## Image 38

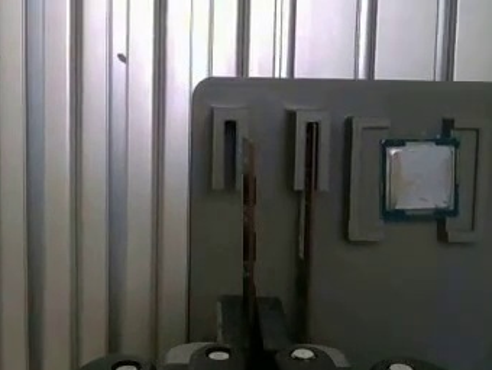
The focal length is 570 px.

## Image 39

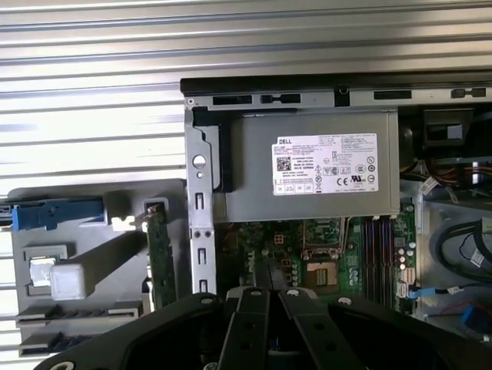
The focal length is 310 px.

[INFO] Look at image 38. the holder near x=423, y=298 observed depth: 288mm
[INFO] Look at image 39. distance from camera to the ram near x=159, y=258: 319mm
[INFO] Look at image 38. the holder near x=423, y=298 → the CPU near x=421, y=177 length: 62mm
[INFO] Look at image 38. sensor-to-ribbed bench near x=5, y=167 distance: 268mm
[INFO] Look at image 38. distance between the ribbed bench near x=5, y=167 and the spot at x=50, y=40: 65mm
